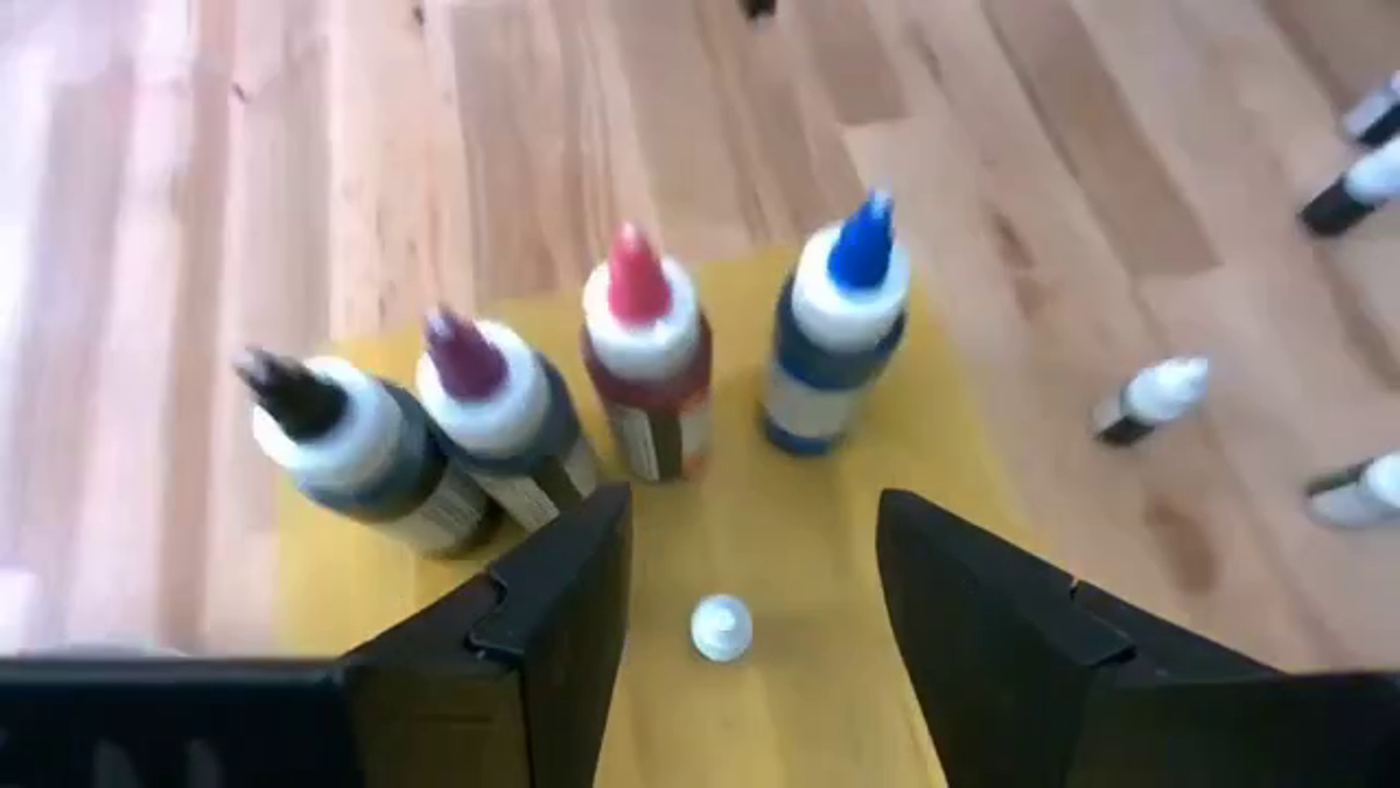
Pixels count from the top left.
Operator: If the small white-capped bottle at column 1164, row 392 tows the white cap at column 722, row 622 behind it, which way is the pair heading in the image, left or right?
Robot: right
Operator: Suppose a fan blew on the small white-capped bottle at column 1164, row 392 from the side that faces away from the centre of the picture. Which way would it get pushed, right or left?
Robot: left
